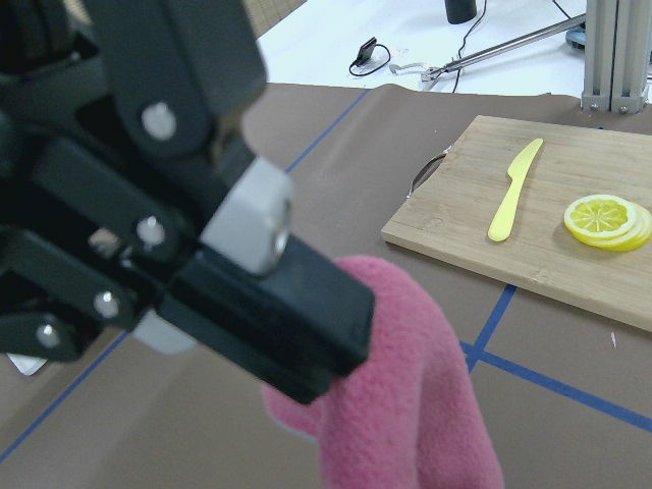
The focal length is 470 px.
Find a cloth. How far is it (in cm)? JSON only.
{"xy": [399, 425], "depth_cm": 11.5}
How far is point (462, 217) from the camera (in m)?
0.525
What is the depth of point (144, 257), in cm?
10.1
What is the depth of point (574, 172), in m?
0.517
